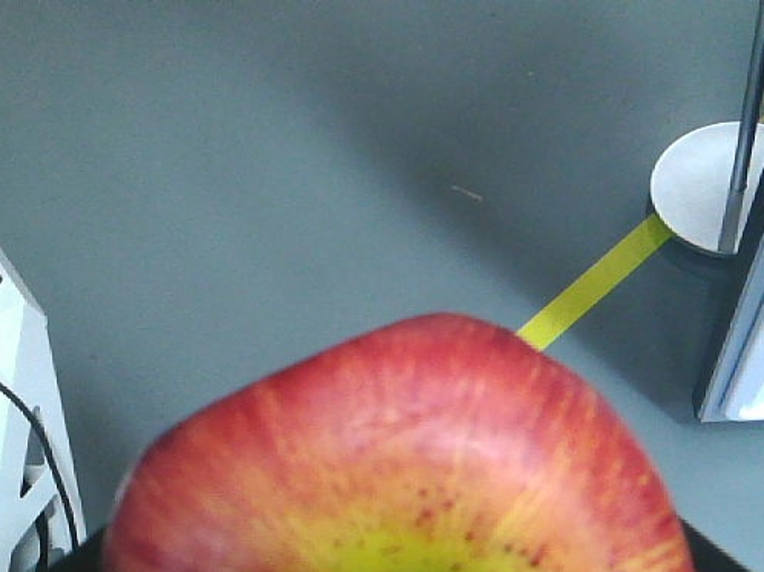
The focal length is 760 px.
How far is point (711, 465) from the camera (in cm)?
108.8
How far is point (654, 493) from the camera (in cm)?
8.8
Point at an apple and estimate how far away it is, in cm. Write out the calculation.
Position in the image: (407, 522)
Endpoints: (111, 525), (678, 525)
Span in the image = 678 - 111 = 567 px
True span ≈ 6.4 cm
Depth = focal length · true span / span in the image = 760 · 6.4 / 567 = 8.6 cm
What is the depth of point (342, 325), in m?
1.327
